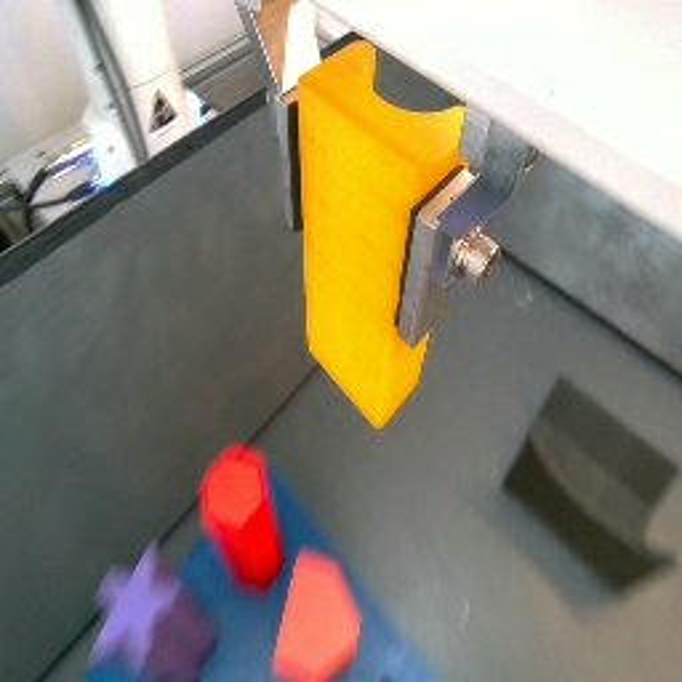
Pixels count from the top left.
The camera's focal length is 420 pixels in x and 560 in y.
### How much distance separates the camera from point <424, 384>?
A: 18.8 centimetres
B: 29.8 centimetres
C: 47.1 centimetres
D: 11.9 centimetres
C

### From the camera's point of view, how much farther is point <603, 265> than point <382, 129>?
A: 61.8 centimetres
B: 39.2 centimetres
B

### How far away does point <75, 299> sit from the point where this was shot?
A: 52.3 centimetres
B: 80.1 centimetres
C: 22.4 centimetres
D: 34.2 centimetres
D

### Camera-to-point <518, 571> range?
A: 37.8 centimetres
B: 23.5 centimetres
A

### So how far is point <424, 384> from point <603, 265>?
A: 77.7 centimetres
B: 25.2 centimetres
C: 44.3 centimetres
B

